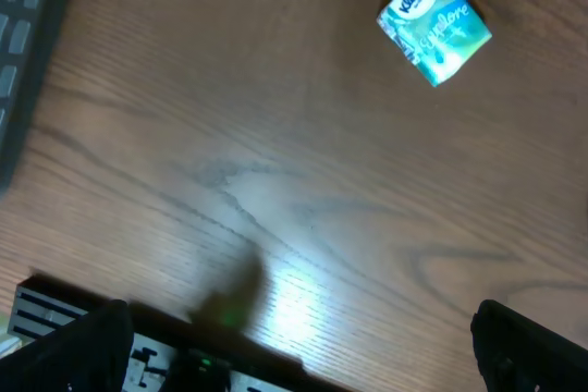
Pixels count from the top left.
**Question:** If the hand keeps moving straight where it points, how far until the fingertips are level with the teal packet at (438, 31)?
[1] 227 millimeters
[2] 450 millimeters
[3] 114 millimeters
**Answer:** [1] 227 millimeters

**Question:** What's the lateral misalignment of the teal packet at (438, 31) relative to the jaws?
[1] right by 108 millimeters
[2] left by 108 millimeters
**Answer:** [1] right by 108 millimeters

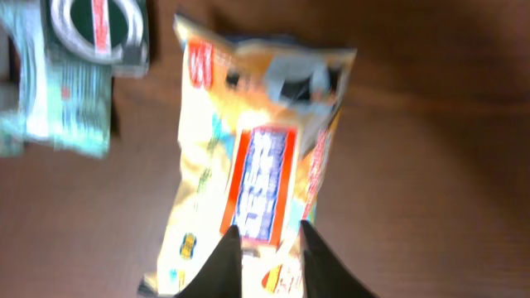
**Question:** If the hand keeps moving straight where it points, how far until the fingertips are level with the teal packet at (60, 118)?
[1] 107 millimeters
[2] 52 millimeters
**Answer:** [1] 107 millimeters

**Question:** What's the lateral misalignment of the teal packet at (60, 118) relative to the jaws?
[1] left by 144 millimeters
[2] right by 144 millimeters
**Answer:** [1] left by 144 millimeters

